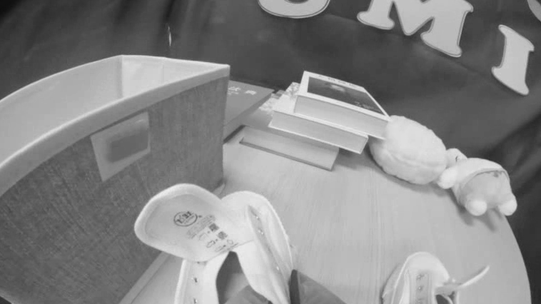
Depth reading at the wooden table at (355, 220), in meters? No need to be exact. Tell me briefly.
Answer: About 0.30 m.
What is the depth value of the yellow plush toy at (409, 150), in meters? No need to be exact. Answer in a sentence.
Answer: That's 0.37 m.
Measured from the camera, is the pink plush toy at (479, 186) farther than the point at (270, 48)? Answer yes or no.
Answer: No
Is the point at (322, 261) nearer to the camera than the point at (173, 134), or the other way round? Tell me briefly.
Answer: Should be the point at (173, 134).
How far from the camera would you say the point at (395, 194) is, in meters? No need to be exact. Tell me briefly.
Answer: Depth: 0.37 m.
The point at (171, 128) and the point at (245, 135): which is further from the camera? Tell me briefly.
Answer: Probably the point at (245, 135).
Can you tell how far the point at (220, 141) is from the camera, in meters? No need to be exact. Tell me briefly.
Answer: 0.25 m from the camera.
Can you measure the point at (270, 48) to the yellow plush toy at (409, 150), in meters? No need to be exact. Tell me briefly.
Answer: Around 0.68 m, point to point.
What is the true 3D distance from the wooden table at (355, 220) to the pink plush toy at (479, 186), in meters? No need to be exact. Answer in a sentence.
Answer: I'd say 0.28 m.
